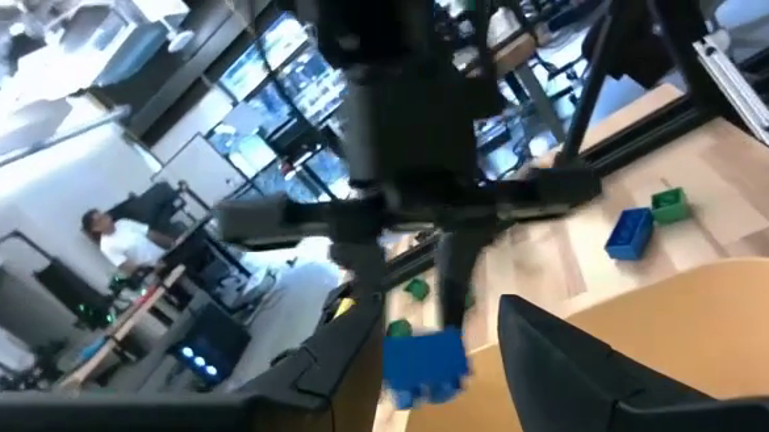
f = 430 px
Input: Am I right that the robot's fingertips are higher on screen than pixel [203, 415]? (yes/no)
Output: Yes.
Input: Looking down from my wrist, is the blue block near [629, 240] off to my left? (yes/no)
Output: No.
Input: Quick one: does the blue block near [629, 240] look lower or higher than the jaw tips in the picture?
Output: Higher.
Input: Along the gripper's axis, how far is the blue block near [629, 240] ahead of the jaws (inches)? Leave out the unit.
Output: 14.0
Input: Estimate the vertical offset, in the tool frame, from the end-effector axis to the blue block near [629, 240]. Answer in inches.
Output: down 4.3
